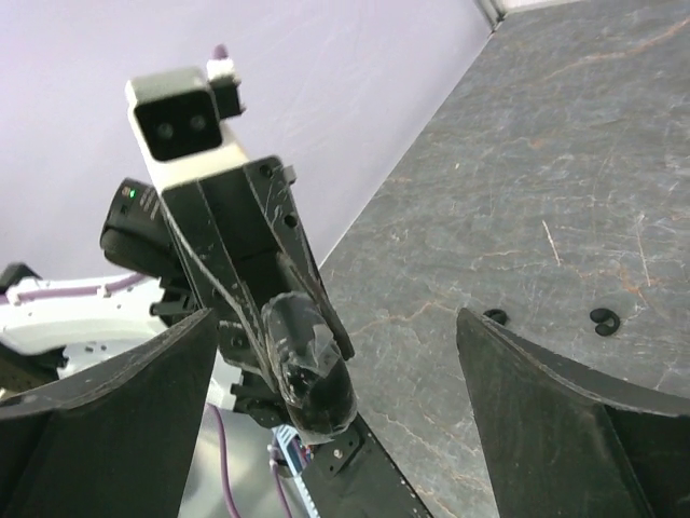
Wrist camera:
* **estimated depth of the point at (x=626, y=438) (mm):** 61
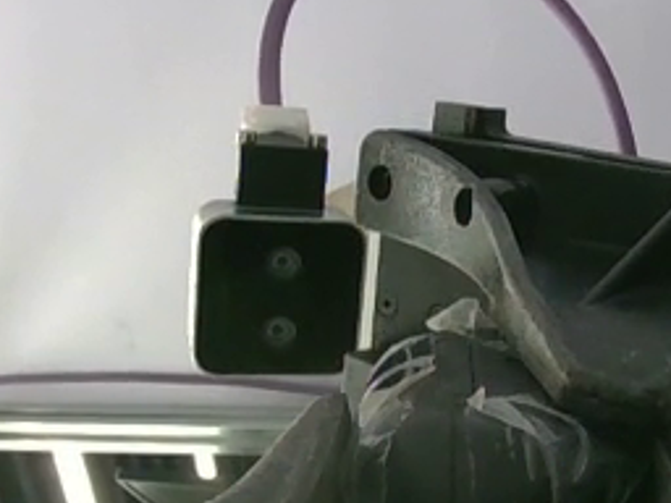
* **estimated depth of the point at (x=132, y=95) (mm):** 806
